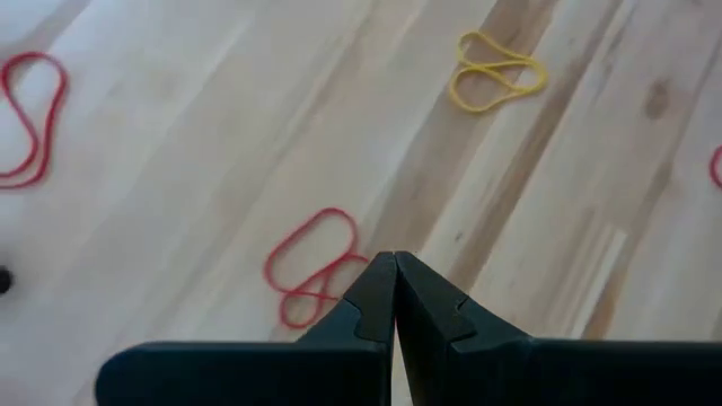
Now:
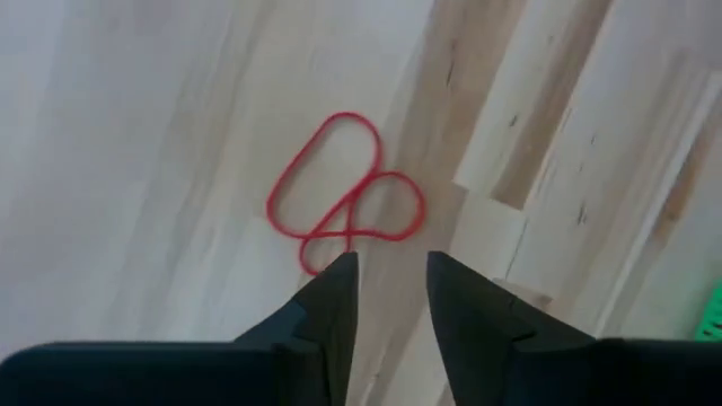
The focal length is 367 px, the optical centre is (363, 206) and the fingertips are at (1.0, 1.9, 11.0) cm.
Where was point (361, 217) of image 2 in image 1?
[332, 285]
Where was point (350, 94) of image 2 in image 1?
[339, 194]
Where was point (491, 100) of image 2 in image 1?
[443, 218]
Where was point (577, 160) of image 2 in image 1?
[507, 278]
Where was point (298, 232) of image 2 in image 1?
[284, 287]
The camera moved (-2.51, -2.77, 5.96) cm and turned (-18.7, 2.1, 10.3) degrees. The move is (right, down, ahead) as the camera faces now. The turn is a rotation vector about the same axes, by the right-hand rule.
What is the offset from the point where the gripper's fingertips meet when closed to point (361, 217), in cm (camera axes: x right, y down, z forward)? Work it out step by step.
In image 1: (332, 285)
Lens distortion: small
Without the rotation = (332, 285) rotated by (18.7, -2.1, -10.3) degrees = (323, 170)
Disparity in y = 170 - 217 = -47 px
Pixels from centre = 170 - 206 = -36 px
Depth = (focal length * move down - pixels from centre * move ahead) / disparity = (367 * (-2.77) - (-36) * 5.96) / (-47) = (-1016.59 - (-214.56)) / (-47) = -802.03 / (-47) = 17.1 cm
Right of the camera = (x - centre x) * depth / focal length = (361 - 363) * 17.1 / 367 = -0.1 cm
Down from the camera = (y - centre y) * depth / focal length = (217 - 206) * 17.1 / 367 = 0.5 cm
Offset = (right, down, depth) - fingertips = (-0.1, 0.5, 17.1) - (1.0, 1.9, 11.0) = (-1.1, -1.4, 6.1) cm
Between the fingers? no
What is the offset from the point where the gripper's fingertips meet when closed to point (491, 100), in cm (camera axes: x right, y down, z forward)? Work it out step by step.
In image 1: (443, 218)
Lens distortion: small
Without the rotation = (443, 218) rotated by (18.7, -2.1, -10.3) degrees = (422, 82)
Disparity in x = 422 - 491 = -69 px
Pixels from centre = 422 - 363 = 59 px
Depth = (focal length * move right - pixels from centre * move ahead) / disparity = (367 * (-2.51) - 59 * 5.96) / (-69) = (-921.17 - 351.64) / (-69) = -1272.81 / (-69) = 18.4 cm
Right of the camera = (x - centre x) * depth / focal length = (491 - 363) * 18.4 / 367 = 6.4 cm
Down from the camera = (y - centre y) * depth / focal length = (100 - 206) * 18.4 / 367 = -5.3 cm
Offset = (right, down, depth) - fingertips = (6.4, -5.3, 18.4) - (1.0, 1.9, 11.0) = (5.4, -7.2, 7.4) cm
Between the fingers? no
